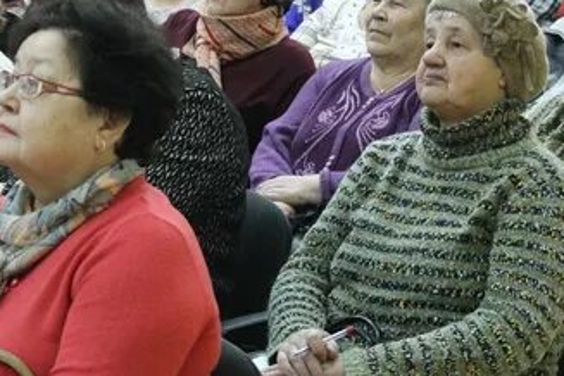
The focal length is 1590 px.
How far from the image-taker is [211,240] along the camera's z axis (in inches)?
115

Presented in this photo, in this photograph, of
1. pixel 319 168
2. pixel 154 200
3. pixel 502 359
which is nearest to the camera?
pixel 154 200

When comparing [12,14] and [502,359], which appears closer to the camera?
[502,359]

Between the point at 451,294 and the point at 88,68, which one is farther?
the point at 451,294

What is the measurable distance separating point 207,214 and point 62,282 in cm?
95

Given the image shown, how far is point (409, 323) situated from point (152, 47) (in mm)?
754

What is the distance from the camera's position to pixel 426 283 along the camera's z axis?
2.59 metres

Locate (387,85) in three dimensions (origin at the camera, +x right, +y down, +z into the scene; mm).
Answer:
(249, -243, 3754)

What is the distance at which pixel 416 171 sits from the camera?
8.92ft

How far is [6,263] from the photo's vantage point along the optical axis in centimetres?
206

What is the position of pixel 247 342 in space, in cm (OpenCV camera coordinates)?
(-6, 29, 294)

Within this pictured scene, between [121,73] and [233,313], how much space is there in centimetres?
109

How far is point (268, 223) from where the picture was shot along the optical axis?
3058mm

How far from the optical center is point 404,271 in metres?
2.61

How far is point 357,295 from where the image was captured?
2.68m

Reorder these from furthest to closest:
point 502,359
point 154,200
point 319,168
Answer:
point 319,168 → point 502,359 → point 154,200

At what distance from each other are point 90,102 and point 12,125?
0.11 metres

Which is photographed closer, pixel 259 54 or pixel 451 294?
pixel 451 294

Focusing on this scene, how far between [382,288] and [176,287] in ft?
2.58

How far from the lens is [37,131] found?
206 cm

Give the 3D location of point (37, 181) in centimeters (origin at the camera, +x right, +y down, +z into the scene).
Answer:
(-32, -1, 210)

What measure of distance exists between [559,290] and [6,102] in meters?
0.93

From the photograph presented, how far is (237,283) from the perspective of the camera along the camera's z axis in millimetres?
3045
